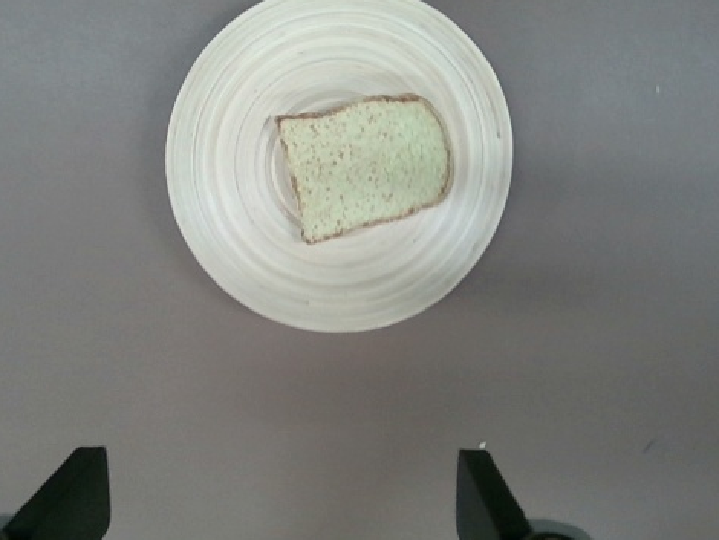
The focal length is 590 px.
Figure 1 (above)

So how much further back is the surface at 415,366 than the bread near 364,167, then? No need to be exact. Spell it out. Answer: Ninety-two millimetres.
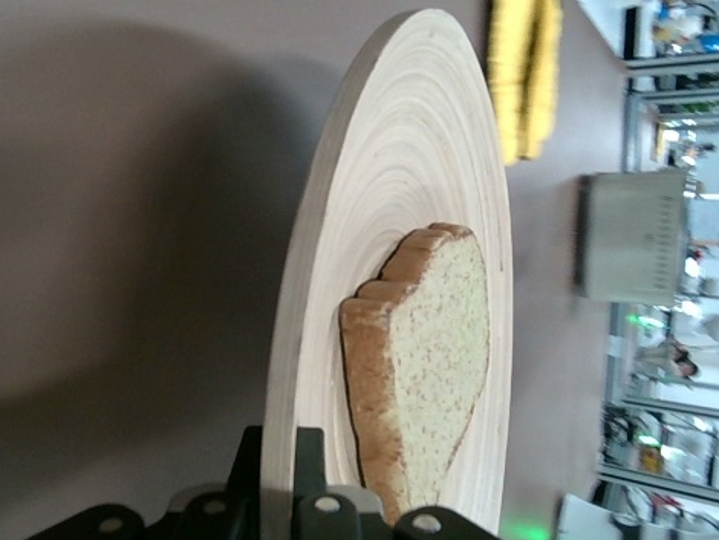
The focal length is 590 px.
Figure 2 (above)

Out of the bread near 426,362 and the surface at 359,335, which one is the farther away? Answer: The bread near 426,362.
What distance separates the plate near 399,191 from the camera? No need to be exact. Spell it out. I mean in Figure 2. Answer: Two hundred fifty-two millimetres.
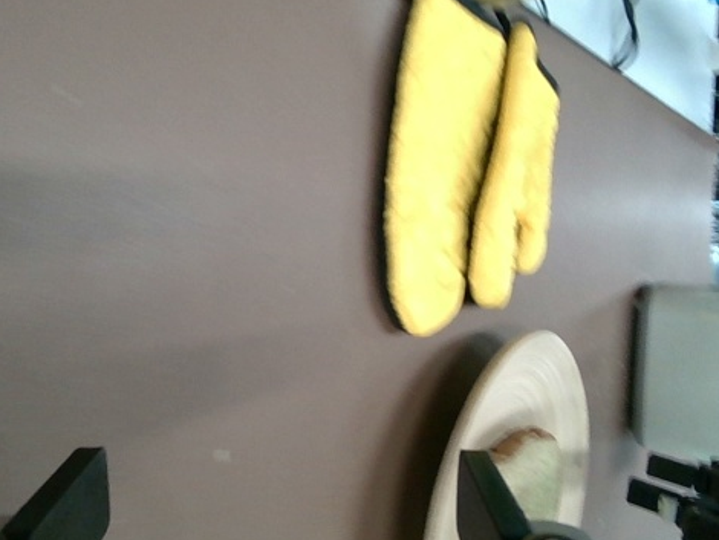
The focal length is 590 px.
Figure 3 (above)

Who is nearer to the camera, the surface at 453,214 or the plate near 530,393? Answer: The surface at 453,214.
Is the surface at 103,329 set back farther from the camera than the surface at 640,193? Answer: No.
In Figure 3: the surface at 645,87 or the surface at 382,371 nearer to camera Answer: The surface at 382,371.
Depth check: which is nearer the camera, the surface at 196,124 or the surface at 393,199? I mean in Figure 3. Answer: The surface at 196,124.
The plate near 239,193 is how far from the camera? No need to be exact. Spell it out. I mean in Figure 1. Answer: Five hundred thirty-two millimetres.
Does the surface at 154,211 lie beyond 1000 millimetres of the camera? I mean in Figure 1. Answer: No.
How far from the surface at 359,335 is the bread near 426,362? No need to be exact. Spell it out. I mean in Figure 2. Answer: Fifty-one millimetres.
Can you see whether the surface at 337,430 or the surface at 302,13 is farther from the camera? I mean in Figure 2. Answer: The surface at 302,13.
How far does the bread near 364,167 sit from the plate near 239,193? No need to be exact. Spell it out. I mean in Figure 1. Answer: One hundred sixteen millimetres.
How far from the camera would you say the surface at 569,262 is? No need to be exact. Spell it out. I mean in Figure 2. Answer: One thousand ninety millimetres.
